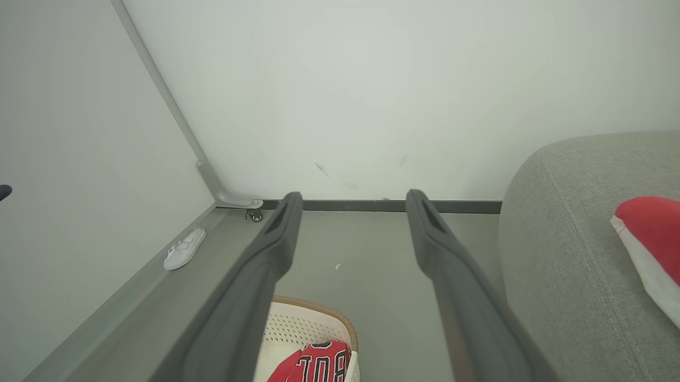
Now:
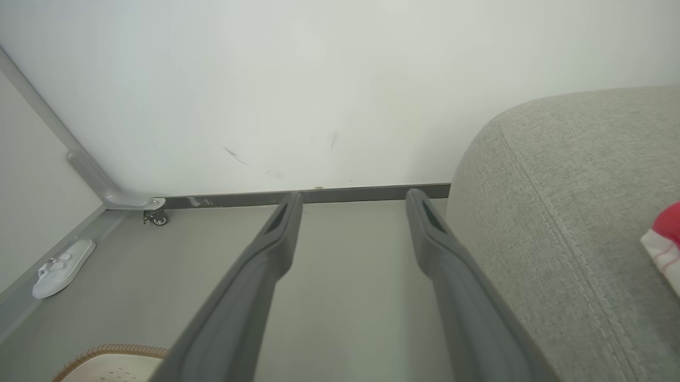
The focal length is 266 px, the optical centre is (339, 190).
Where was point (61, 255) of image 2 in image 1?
[185, 239]
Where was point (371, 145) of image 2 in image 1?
[436, 165]
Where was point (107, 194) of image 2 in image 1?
[220, 195]
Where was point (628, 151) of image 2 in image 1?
[621, 176]
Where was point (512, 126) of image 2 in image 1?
[550, 157]
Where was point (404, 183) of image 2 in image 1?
[464, 199]
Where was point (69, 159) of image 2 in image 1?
[198, 166]
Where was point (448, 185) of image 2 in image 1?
[501, 202]
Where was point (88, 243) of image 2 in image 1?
[202, 231]
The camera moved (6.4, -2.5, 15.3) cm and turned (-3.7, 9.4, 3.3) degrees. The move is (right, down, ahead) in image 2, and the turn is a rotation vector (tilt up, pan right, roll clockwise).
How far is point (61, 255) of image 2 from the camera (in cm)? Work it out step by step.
Match in image 1: (185, 239)
Lens distortion: too large to triangulate
Depth by eye ≈ 65.0 cm
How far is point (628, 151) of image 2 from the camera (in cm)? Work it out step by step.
Match in image 1: (621, 176)
Lens distortion: too large to triangulate
Depth by eye ≈ 17.1 cm
